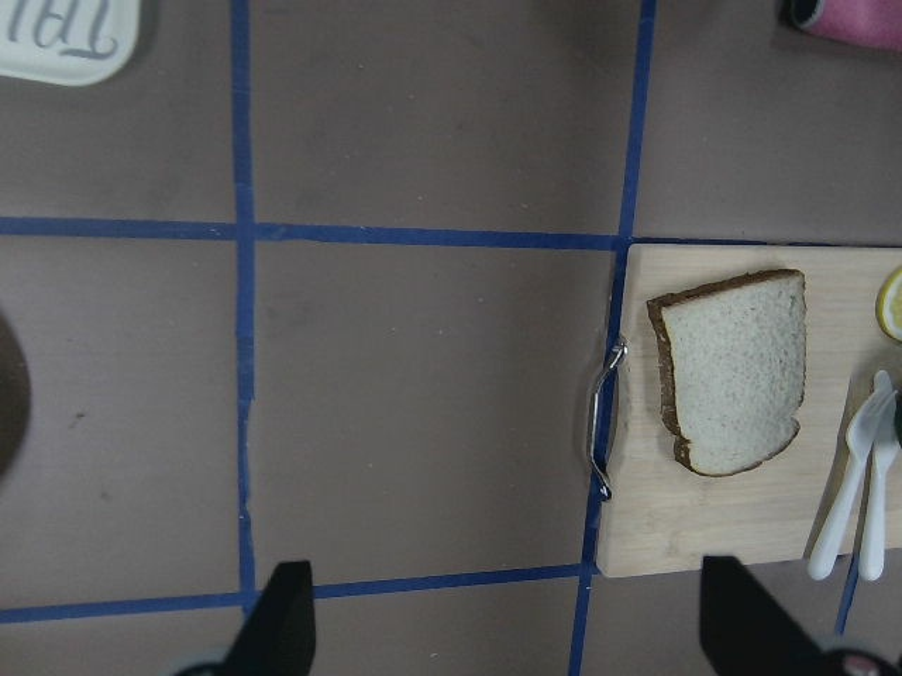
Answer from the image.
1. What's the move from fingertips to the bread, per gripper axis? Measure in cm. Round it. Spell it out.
Seventeen centimetres to the right, three centimetres up, twenty-seven centimetres forward
